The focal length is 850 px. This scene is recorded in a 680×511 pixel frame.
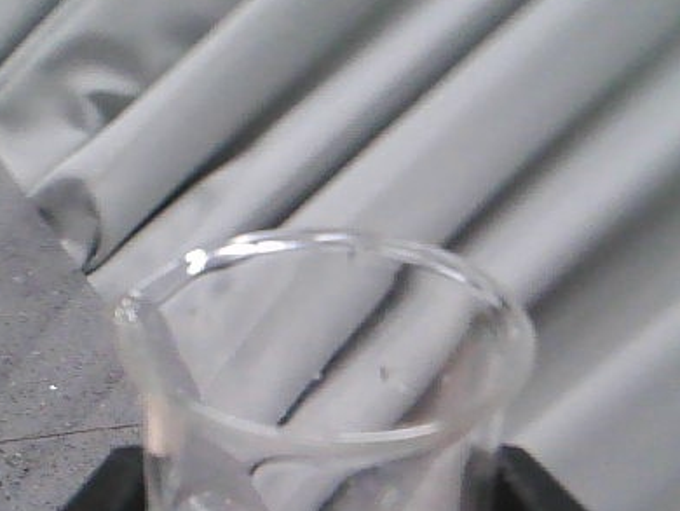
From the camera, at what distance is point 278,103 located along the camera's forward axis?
698 millimetres

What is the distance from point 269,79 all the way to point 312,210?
120mm

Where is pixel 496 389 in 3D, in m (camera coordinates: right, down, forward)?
(0.027, 0.023, 0.147)

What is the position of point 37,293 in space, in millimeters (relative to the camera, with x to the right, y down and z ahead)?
(-219, 28, 616)

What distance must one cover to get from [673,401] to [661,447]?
0.031m

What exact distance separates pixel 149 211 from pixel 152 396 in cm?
62.5

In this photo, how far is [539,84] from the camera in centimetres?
59.1

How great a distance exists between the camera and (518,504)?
9.7cm

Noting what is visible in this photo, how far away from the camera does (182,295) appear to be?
11.1 cm

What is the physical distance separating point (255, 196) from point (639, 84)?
11.30 inches

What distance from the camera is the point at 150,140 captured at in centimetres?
67.4

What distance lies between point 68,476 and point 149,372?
0.421m

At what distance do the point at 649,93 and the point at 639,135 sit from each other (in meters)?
0.043

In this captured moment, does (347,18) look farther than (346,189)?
Yes

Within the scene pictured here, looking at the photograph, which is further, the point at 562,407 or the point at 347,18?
the point at 347,18

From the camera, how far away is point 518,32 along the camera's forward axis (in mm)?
592

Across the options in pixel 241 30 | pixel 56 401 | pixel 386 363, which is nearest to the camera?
pixel 386 363

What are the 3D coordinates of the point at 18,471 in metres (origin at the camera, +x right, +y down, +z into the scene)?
(-0.170, 0.115, 0.449)

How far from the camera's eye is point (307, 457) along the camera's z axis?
0.294 feet

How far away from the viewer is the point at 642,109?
0.594m

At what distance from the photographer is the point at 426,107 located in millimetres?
614

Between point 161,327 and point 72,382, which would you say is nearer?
point 161,327

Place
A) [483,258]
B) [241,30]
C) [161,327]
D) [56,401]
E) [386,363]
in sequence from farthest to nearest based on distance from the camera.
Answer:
[241,30], [483,258], [56,401], [386,363], [161,327]
